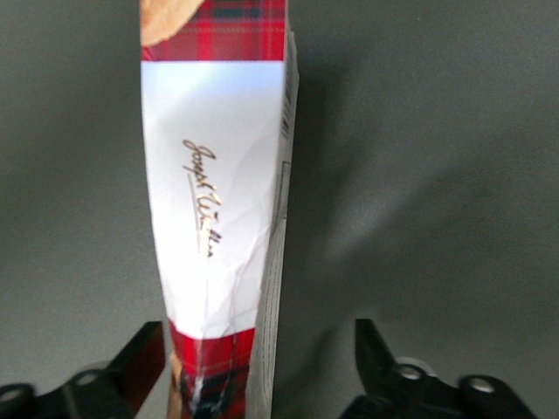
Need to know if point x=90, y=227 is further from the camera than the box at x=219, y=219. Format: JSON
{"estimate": true}
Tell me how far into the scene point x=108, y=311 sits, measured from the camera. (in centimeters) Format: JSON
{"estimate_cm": 19.3}
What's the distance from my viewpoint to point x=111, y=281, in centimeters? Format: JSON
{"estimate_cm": 19.1}
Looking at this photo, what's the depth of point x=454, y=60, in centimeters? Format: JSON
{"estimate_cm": 15.5}
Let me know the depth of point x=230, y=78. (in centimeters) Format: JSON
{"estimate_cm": 8.3}
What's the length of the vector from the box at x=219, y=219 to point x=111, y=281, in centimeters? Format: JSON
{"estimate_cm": 13.5}
